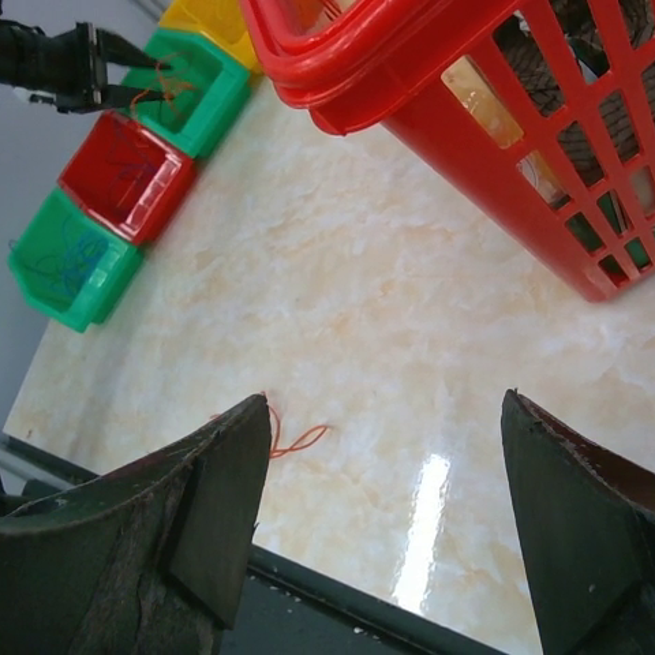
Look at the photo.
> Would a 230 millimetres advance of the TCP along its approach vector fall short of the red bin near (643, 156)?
no
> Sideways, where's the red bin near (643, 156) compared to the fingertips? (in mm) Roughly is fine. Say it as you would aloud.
ninety-six millimetres to the right
